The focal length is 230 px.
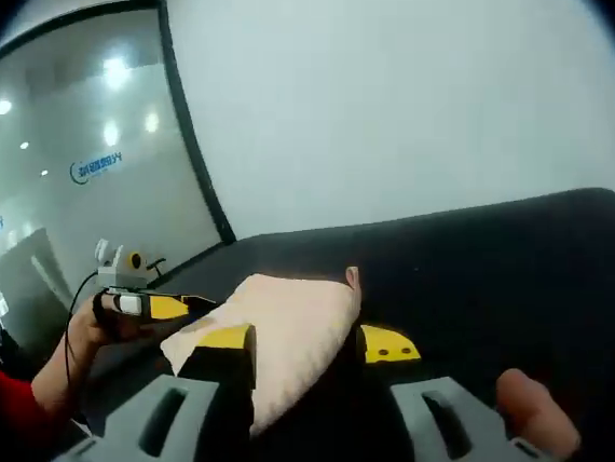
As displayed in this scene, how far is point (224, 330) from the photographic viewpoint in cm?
9.6

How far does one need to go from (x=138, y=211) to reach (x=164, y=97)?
52.2 cm

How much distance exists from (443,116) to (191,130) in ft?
3.057

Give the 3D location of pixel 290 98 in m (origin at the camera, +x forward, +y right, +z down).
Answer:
(0.494, -0.042, -0.326)

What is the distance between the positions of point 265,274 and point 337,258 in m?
0.146

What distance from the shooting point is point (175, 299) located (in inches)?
9.14

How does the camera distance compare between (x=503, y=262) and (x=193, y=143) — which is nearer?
(x=503, y=262)

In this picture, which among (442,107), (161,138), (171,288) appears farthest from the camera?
(161,138)

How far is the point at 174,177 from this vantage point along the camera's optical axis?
2.674 feet

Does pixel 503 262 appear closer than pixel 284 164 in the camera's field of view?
Yes

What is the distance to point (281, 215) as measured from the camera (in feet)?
2.331

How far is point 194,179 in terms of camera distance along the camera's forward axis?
2.898 feet

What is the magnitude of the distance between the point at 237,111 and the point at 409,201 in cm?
56.5

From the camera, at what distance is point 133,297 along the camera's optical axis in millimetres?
207

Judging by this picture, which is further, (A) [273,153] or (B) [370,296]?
(A) [273,153]

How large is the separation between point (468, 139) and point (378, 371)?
0.406 metres

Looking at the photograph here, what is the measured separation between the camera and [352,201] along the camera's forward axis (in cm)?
52.6

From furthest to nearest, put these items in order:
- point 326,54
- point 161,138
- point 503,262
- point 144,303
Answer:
point 161,138 > point 326,54 > point 144,303 > point 503,262

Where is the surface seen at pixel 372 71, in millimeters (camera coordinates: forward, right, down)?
(351, 127, -309)

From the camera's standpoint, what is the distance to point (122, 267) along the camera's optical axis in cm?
64.4

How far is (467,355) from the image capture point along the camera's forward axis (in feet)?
0.384

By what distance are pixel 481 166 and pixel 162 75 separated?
48.79 inches

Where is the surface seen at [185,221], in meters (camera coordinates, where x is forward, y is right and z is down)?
(0.854, -0.512, -0.035)
